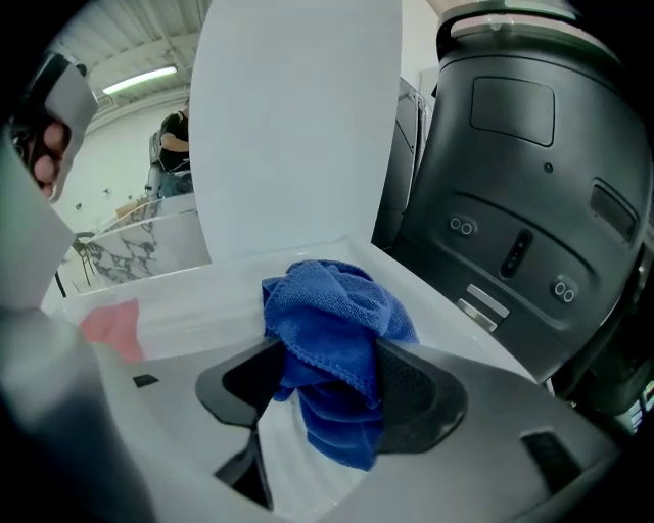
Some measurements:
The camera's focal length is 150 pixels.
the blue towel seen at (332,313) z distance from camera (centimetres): 9.9
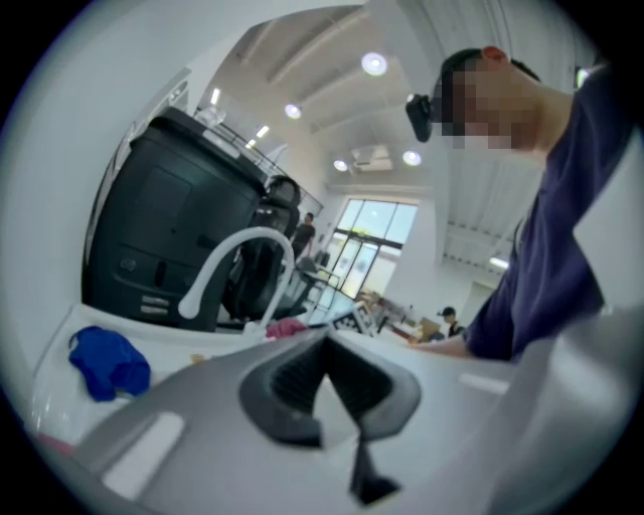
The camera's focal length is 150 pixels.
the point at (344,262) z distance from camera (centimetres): 579.8
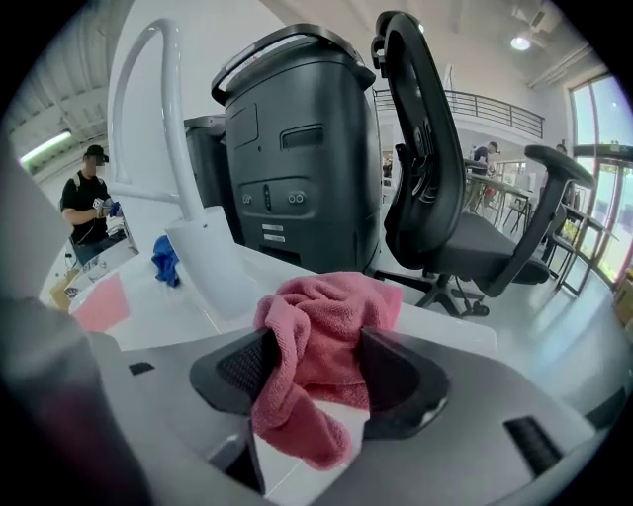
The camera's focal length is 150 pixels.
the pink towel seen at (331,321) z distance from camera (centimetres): 8.9
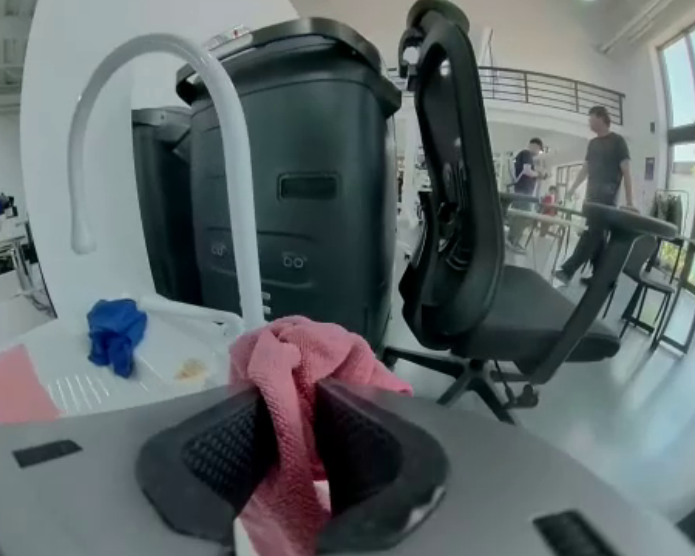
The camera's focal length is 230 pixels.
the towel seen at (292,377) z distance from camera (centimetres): 9.8
